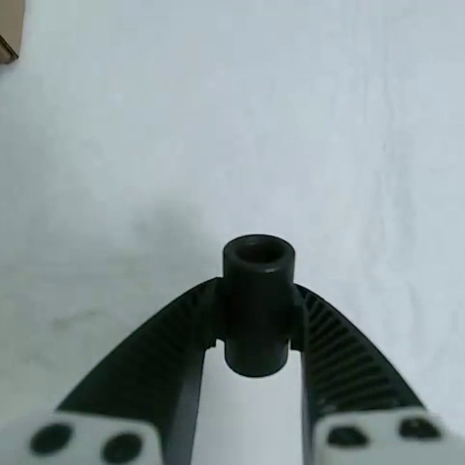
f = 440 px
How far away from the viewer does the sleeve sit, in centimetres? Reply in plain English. Looks like 11.4 centimetres.
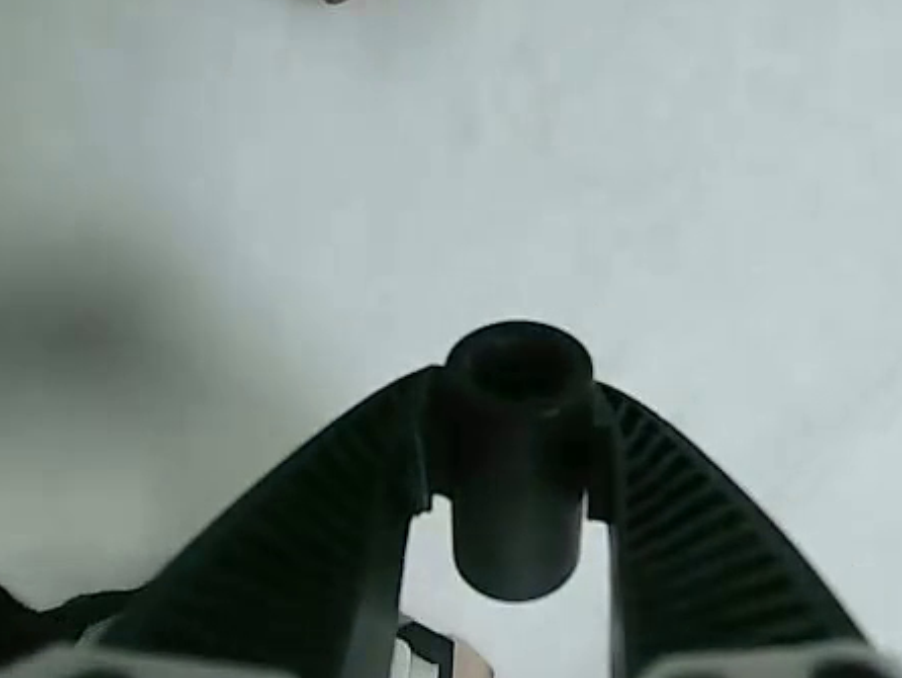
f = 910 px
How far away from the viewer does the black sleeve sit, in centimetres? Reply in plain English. Looks like 12.3 centimetres.
